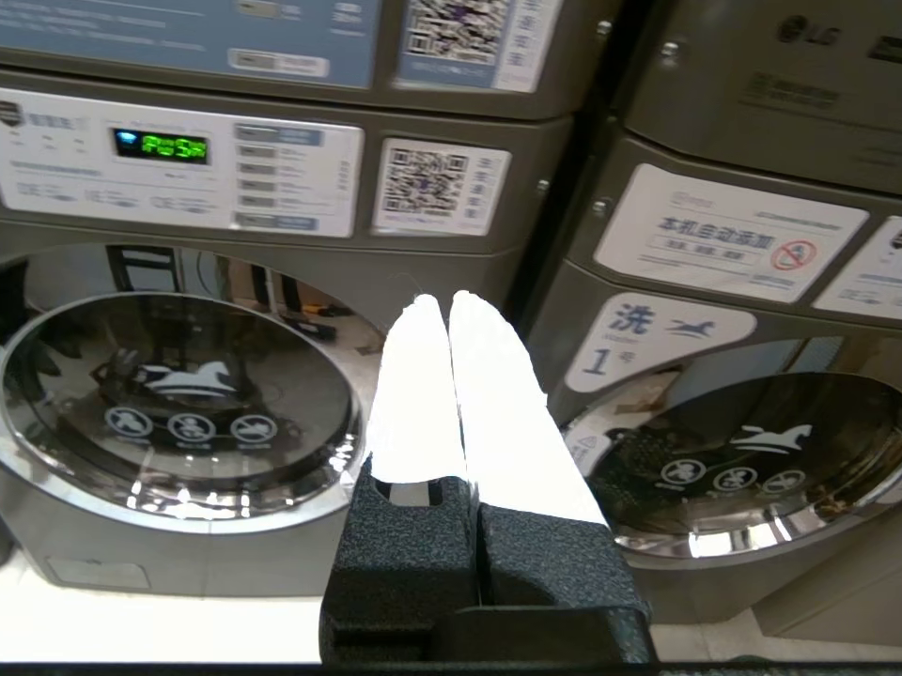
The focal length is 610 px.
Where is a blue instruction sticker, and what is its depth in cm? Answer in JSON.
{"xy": [474, 40], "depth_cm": 41.6}
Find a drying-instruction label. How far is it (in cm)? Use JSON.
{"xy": [708, 236], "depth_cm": 51.7}
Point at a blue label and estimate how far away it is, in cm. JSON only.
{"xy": [300, 40], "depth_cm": 40.3}
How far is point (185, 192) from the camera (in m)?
0.48
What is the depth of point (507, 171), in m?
0.50
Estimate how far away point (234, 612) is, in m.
1.13
